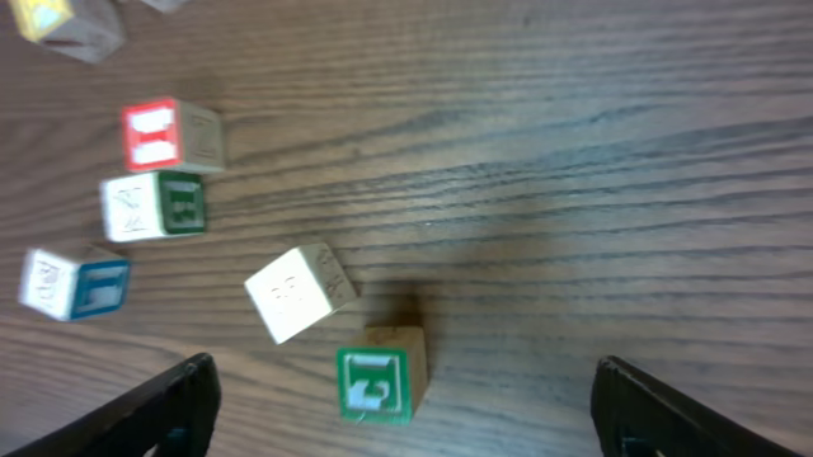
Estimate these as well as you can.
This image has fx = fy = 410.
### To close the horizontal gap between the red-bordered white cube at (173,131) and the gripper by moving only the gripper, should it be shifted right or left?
Left

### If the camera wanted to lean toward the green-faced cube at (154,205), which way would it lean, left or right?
Left

